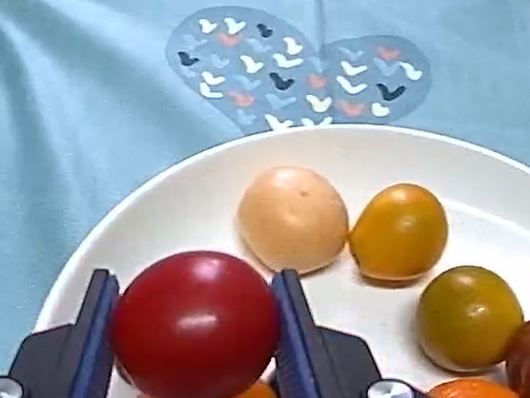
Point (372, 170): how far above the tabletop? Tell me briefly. Its height is 1.9 cm.
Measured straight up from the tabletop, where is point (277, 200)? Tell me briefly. Its height is 3.1 cm.
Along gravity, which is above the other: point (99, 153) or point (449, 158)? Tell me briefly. Point (449, 158) is higher.
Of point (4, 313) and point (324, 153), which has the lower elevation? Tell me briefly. It's point (4, 313).
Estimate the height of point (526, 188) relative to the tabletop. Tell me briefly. Its height is 2.5 cm.
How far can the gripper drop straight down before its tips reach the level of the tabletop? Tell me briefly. I'd estimate 8.5 cm.
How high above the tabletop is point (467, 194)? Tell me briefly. Its height is 1.6 cm.
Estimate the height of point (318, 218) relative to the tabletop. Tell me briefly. Its height is 2.9 cm.
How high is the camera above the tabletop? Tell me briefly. It's 19.7 cm up.
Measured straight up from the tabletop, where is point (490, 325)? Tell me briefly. Its height is 3.4 cm.
